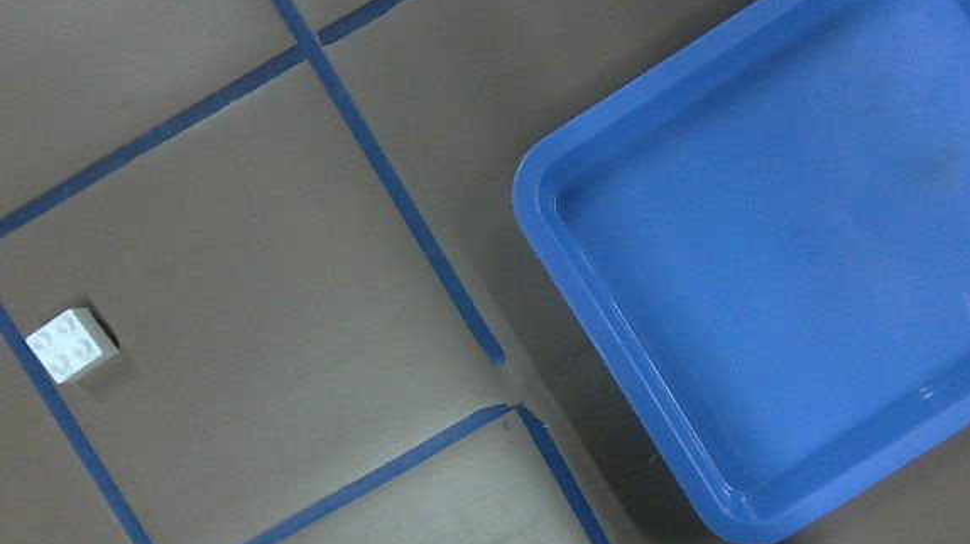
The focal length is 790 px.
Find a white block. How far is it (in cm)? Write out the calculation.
Pixel: (73, 342)
Opposite edges: (44, 364), (99, 325)
Apparent size = √((99 - 44)² + (364 - 325)²) = 67 px
Real size ≈ 4.0 cm
Distance = focal length × real size / apparent size = 790 × 4.0 / 67 = 47.2 cm
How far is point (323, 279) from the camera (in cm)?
46.0
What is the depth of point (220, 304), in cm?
45.8
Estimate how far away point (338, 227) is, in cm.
45.8
